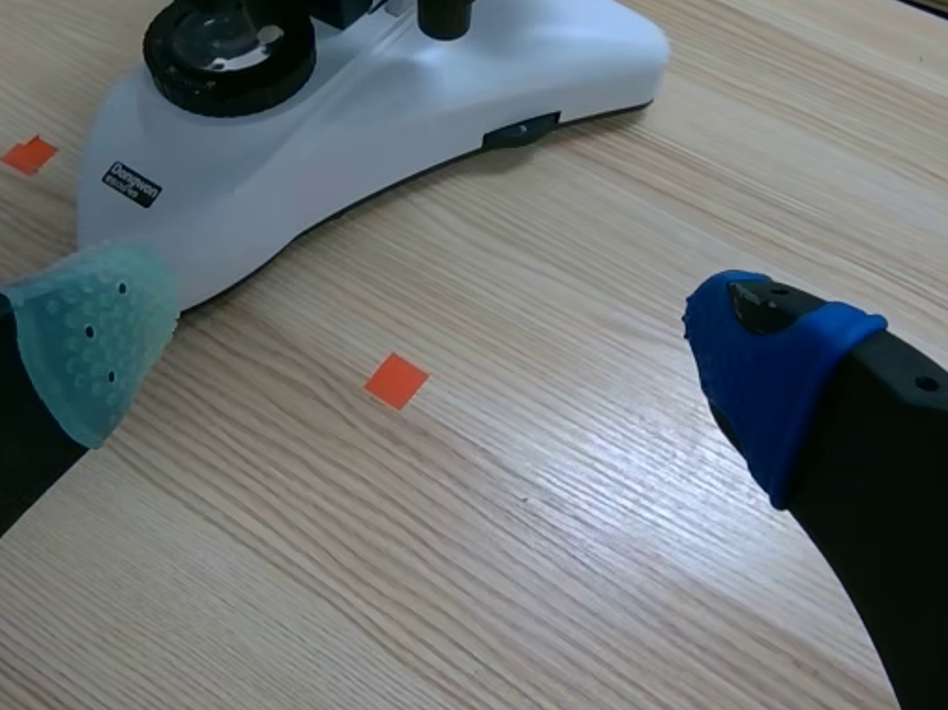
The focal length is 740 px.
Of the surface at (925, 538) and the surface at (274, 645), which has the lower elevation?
surface at (274, 645)
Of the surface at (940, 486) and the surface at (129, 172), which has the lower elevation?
surface at (129, 172)
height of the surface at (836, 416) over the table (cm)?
20.4
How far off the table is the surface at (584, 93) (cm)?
2.9
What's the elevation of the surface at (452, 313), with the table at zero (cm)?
0.0
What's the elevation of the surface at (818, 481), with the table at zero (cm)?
19.6
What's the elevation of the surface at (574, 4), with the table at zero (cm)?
5.3
